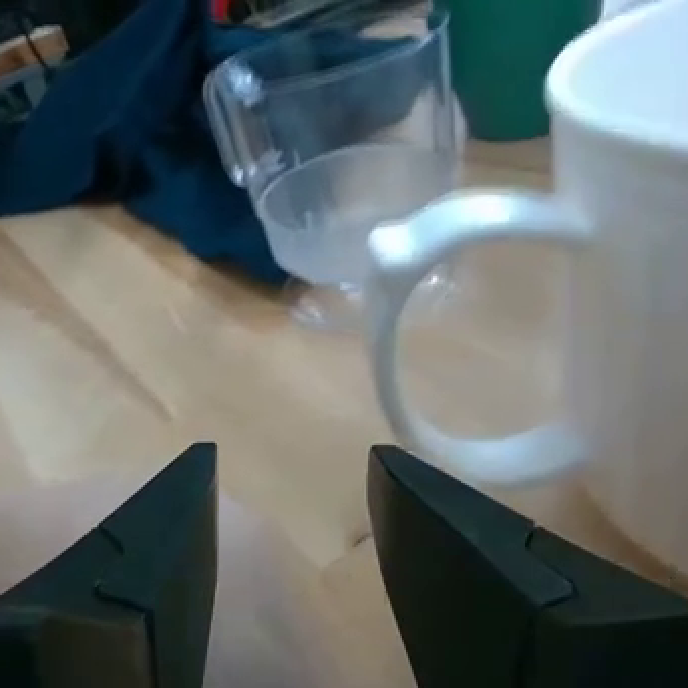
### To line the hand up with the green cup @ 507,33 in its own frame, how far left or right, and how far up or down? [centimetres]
Right: 9.9 cm / up: 8.8 cm.

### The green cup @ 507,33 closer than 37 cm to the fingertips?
Yes.

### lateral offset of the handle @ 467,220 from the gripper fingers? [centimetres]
Right: 2.2 cm.

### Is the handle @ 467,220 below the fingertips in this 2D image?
No.

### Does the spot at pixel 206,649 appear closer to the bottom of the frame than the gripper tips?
Yes.

